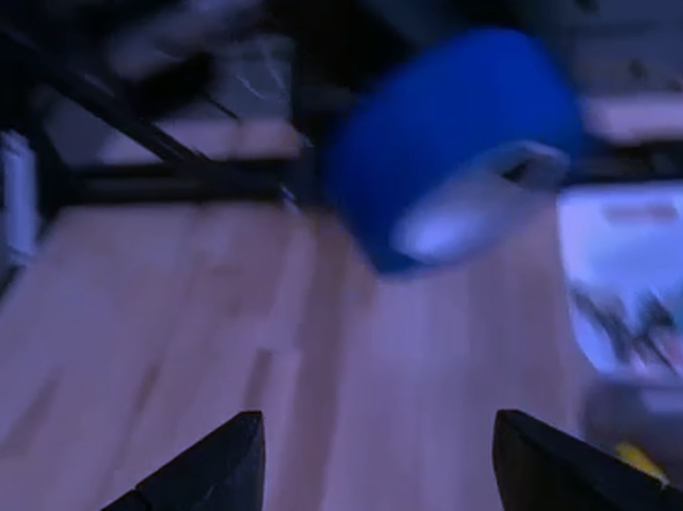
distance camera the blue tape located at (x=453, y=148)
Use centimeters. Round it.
About 11 cm from the camera.
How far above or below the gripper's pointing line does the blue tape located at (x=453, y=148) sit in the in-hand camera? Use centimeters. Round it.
About 5 cm up.
